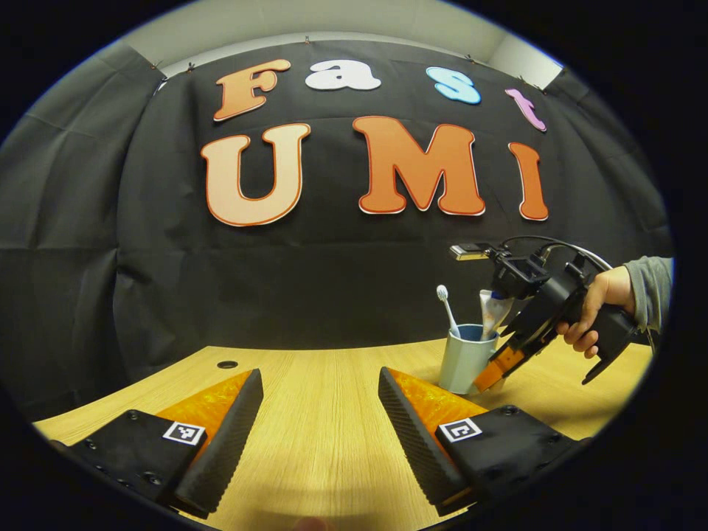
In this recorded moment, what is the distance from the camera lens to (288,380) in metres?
0.437

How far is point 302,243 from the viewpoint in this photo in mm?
602

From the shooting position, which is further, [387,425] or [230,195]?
[230,195]

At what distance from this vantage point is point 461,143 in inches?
24.21

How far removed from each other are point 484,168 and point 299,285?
28.08 inches

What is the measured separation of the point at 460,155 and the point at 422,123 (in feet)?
0.549

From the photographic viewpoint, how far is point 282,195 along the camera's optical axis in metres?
0.581

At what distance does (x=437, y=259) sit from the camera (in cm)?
63.8

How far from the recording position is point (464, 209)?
61.8 cm

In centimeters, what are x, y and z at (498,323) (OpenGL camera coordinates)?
(23.9, -10.2, -32.3)

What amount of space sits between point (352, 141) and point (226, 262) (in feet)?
1.760

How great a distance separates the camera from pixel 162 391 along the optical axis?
29.4 centimetres

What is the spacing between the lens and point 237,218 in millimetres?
569

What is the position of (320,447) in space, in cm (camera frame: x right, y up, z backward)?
(-3.1, -26.9, -22.0)

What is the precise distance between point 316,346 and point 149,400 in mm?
465

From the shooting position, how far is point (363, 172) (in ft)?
1.973

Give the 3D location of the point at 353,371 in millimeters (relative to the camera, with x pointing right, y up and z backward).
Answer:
(6, -270, -486)

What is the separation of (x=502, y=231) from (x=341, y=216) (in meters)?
0.499

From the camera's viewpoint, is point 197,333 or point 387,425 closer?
point 387,425

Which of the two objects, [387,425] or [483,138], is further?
[483,138]

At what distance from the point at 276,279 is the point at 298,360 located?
0.251 m
